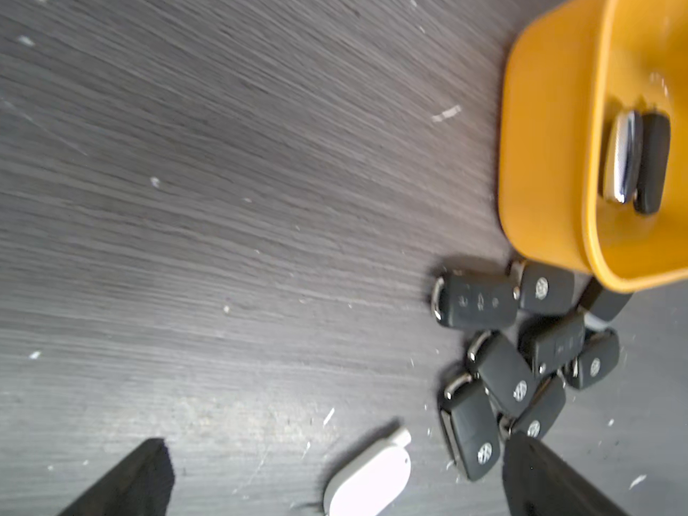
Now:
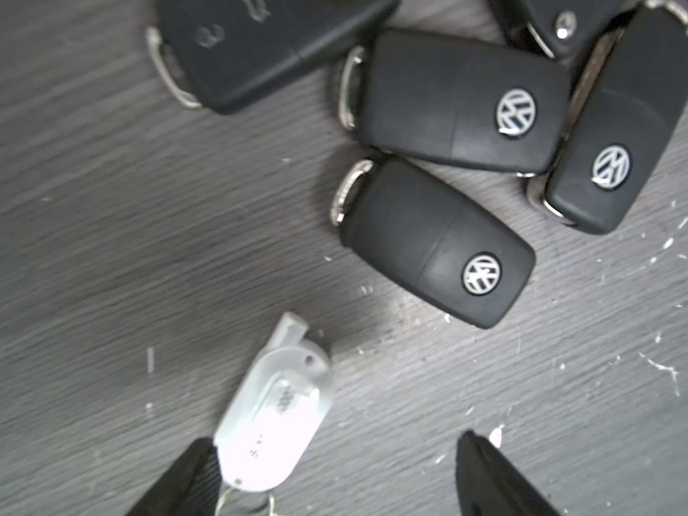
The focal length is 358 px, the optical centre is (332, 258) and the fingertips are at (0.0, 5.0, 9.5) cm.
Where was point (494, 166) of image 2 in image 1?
[505, 407]
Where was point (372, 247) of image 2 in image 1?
[454, 417]
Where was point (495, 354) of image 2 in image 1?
[454, 498]
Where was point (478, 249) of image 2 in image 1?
[488, 440]
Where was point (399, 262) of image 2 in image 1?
[461, 430]
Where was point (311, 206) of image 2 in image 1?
[433, 378]
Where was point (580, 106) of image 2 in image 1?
[535, 399]
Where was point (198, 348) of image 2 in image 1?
[352, 422]
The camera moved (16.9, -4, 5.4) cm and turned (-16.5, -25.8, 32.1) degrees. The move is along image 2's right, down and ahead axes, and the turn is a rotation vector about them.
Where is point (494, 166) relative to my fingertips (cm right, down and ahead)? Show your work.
Match in image 1: (505, 407)
Lens distortion: small
Without the rotation = (505, 407) rotated by (16.5, 25.8, -32.1) degrees = (816, 124)
Shift in x = 816 - 494 = 322 px
Pixels from centre = 816 - 332 = 484 px
Depth = (focal length * move right - pixels from centre * move ahead) / shift = (358 * 16.9 - 484 * 5.4) / 322 = (6050.2 - 2613.6) / 322 = 3436.6 / 322 = 10.7 cm
Right of the camera ≈ 4.8 cm
Down from the camera ≈ -2.6 cm
From the fingertips = (right, down, depth) - fingertips = (4.8, -2.6, 10.7) - (0.0, 5.0, 9.5) = (4.8, -7.6, 1.2) cm
Is that point where the fingertips would close? no
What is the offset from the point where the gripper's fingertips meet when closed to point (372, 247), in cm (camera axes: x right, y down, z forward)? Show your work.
Match in image 1: (454, 417)
Lens distortion: small
Without the rotation = (454, 417) rotated by (16.5, 25.8, -32.1) degrees = (726, 178)
Shift in x = 726 - 372 = 354 px
Pixels from centre = 726 - 332 = 394 px
Depth = (focal length * move right - pixels from centre * move ahead) / shift = (358 * 16.9 - 394 * 5.4) / 354 = (6050.2 - 2127.6) / 354 = 3922.6 / 354 = 11.1 cm
Right of the camera = (x - centre x) * depth / focal length = (372 - 332) * 11.1 / 358 = 1.2 cm
Down from the camera = (y - centre y) * depth / focal length = (247 - 258) * 11.1 / 358 = -0.3 cm
From the fingertips = (right, down, depth) - fingertips = (1.2, -0.3, 11.1) - (0.0, 5.0, 9.5) = (1.2, -5.3, 1.6) cm
Is that point where the fingertips would close? no
